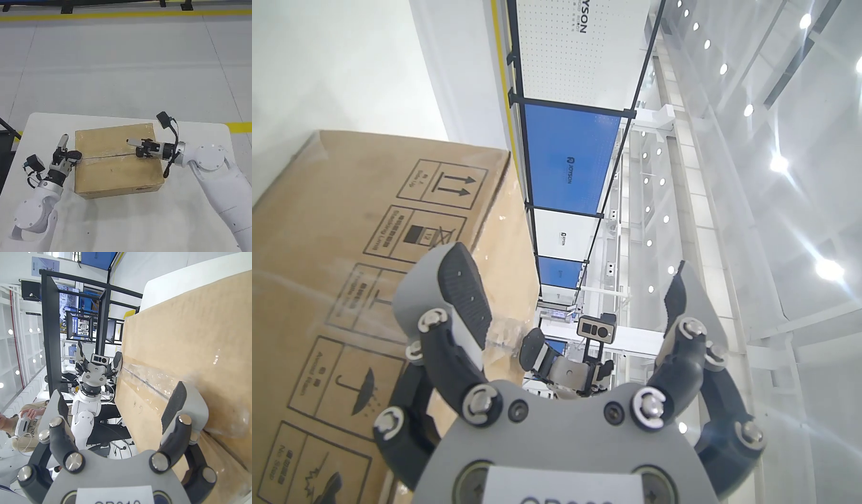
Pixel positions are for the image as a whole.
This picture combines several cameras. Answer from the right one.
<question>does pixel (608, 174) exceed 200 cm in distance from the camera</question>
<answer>yes</answer>
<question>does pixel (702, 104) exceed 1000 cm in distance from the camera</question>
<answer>no</answer>
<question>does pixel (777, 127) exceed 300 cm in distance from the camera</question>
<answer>yes</answer>
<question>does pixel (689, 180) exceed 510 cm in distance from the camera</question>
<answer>yes</answer>
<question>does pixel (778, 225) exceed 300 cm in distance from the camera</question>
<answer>yes</answer>
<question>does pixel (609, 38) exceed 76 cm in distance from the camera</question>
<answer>yes</answer>
